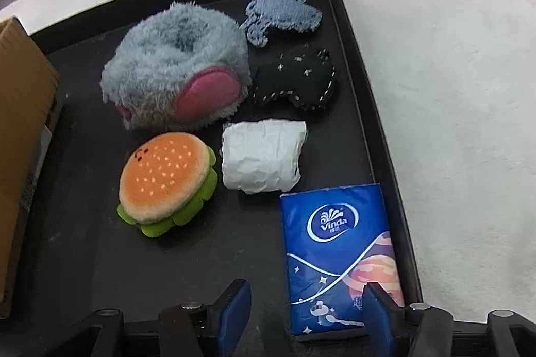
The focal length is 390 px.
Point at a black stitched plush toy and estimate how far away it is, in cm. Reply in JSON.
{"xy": [302, 76], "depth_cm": 22.9}
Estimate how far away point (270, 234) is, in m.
0.195
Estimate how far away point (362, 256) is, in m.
0.165
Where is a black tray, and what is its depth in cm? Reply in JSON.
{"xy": [84, 260], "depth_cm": 19.6}
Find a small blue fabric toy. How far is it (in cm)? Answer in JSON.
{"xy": [282, 11], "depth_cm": 26.3}
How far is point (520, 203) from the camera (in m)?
0.188
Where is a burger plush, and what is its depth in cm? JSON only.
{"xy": [167, 179], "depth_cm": 18.2}
